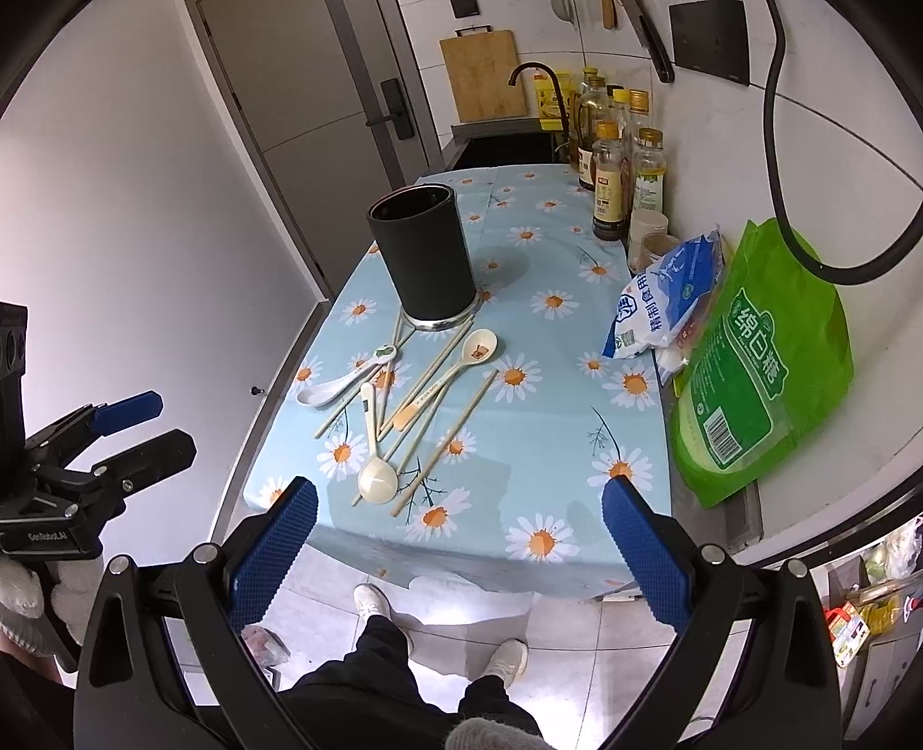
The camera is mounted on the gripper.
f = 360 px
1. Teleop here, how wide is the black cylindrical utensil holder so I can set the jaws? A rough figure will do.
98 mm
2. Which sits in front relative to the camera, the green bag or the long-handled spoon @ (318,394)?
the green bag
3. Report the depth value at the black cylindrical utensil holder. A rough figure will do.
351 mm
